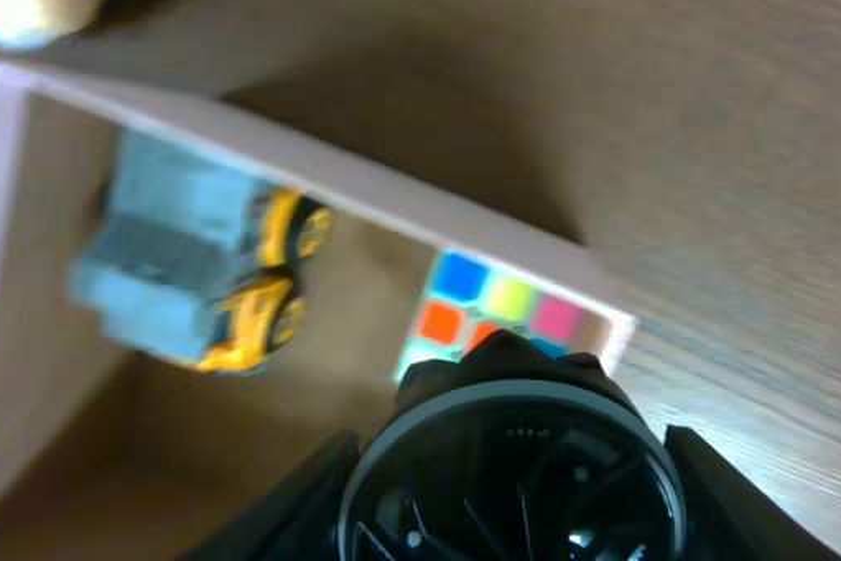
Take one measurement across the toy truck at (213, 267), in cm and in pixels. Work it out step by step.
Physical size ≈ 8.3 cm
Opposite edges: (102, 227), (303, 301)
Apparent size = √((303 − 102)² + (301 − 227)²) = 214 px
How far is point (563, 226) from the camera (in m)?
0.248
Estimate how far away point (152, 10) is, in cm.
23.5
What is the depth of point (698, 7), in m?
0.227
